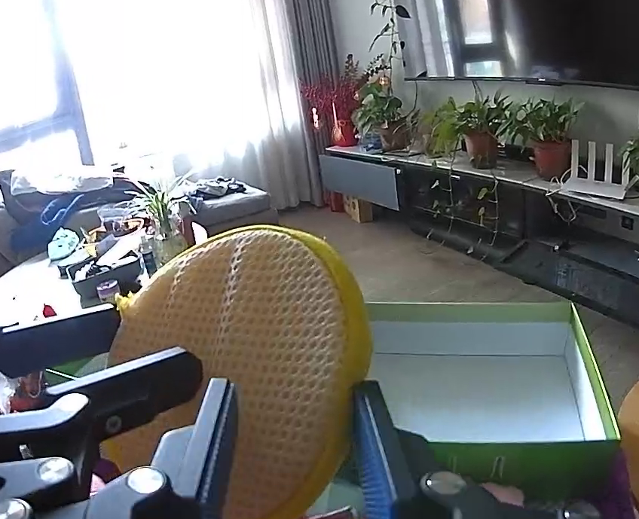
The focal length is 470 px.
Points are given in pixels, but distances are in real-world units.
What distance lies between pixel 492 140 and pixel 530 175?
0.211 metres

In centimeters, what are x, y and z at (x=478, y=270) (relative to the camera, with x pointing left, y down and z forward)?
(-65.7, 4.0, 183.2)

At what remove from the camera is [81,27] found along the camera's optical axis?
2.114 metres

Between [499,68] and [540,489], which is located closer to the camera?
[540,489]

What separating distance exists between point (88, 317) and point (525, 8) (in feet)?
5.968

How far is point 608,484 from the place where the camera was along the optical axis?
0.925 ft

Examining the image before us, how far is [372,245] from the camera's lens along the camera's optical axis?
2249 mm

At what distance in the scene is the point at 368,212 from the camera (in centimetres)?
255.2

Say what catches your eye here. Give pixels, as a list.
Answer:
- bright window [109, 35]

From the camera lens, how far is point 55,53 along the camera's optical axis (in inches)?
82.20

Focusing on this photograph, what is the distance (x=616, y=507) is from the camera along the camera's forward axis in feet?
0.890

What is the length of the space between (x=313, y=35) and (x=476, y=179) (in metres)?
1.538

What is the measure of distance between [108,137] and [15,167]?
0.808 m

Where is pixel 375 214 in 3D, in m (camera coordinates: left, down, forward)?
(-0.317, -0.255, 2.591)

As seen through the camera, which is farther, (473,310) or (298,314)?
(473,310)

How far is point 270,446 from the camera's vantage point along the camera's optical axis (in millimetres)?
115

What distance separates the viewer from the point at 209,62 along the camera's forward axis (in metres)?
2.511
